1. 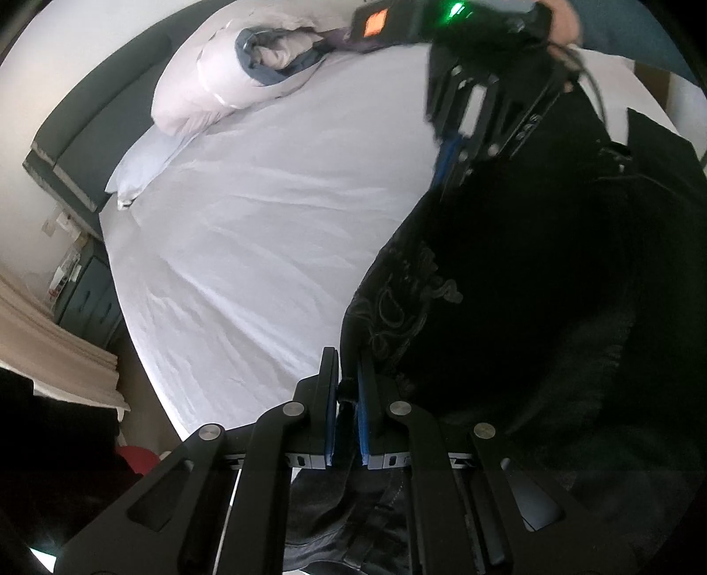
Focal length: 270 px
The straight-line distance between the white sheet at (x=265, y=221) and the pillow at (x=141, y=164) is 74.9 centimeters.
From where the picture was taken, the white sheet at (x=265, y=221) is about 37.9 centimeters away.
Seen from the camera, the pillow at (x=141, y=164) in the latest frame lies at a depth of 66.1 centimeters.
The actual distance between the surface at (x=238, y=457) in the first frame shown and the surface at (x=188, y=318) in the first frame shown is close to 34.7 centimeters.
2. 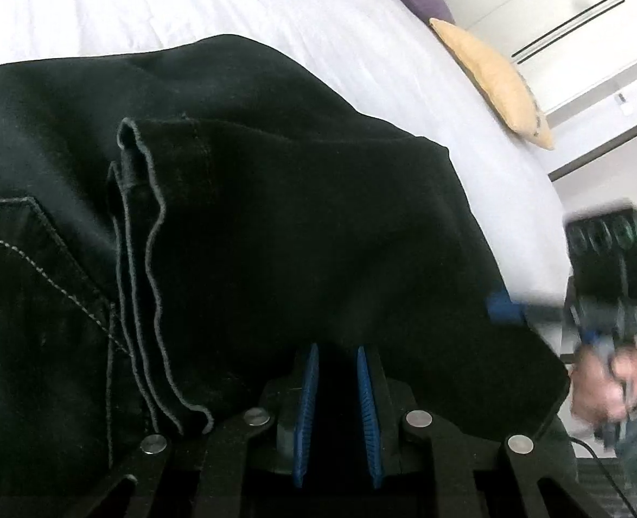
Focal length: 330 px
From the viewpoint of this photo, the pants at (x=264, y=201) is 11.7 centimeters away.
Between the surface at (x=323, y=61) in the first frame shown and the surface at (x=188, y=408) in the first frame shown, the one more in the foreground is the surface at (x=188, y=408) in the first frame shown.
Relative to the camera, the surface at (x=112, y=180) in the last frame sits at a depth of 9.9 centimeters.
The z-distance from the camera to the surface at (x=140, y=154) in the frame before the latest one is 65.8 centimeters.
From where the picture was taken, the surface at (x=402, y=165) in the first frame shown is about 35.5 centimeters away.
